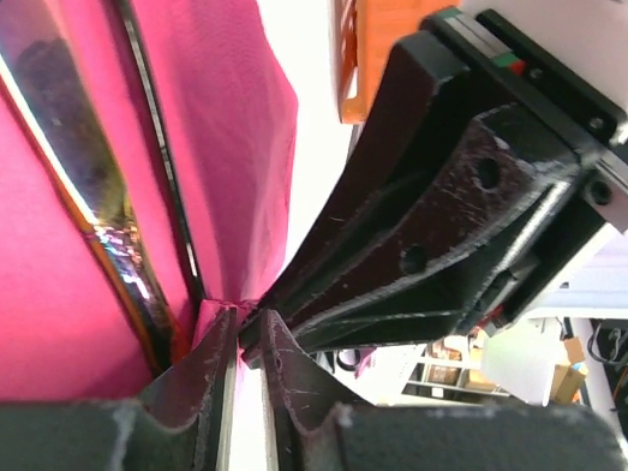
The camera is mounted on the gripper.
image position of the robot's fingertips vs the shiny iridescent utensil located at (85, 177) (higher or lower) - lower
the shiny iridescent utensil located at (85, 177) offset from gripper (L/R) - left by 0.029 metres
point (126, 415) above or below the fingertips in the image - below
